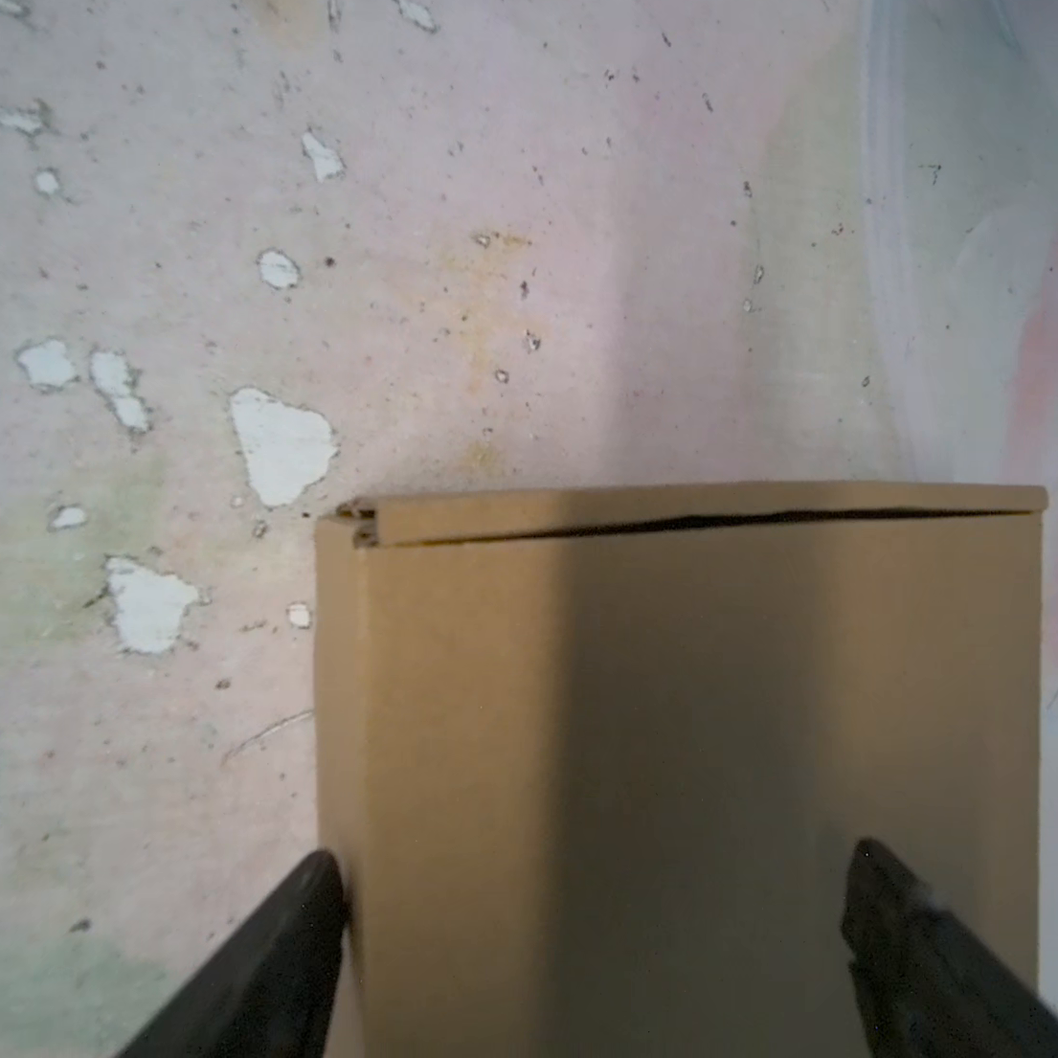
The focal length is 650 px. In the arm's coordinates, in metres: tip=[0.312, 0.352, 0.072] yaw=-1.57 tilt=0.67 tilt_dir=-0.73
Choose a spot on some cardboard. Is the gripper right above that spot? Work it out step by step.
Cardboard: pixel (642, 688)
Going straight down, the gripper lands at: (574, 865)
Gap right in the image ≈ 0.012 m
Gap up in the image ≈ 0.024 m
Image right, in the arm's axes = (cos(yaw), sin(yaw)) = (cos(-1.57), sin(-1.57)) = (0.001, -1.000)
Image up, in the arm's axes = (-sin(yaw), cos(yaw)) = (1.000, 0.001)
Move = gap right × image right + gap up × image up = 0.012 × (0.001, -1.000) + 0.024 × (1.000, 0.001) = (0.024, -0.012) m
New position = tip + move = (0.312, 0.352) + (0.024, -0.012) = (0.336, 0.340) m
Distance to move = √(0.024² + (-0.012)²) = 0.027 m
Lined up (within 0.02 m)? 0.027 ≥ 0.02, so no
